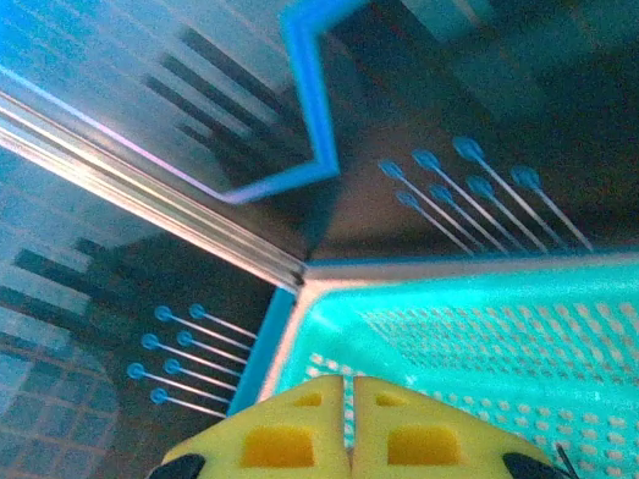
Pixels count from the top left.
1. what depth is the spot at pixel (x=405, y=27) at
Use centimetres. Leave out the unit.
23.2
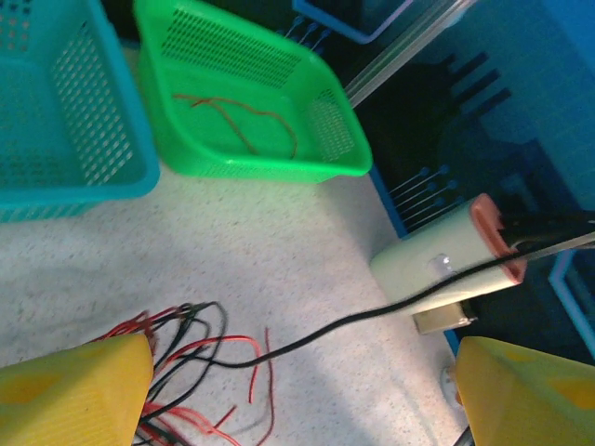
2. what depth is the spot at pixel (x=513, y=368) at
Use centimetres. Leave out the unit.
7.1
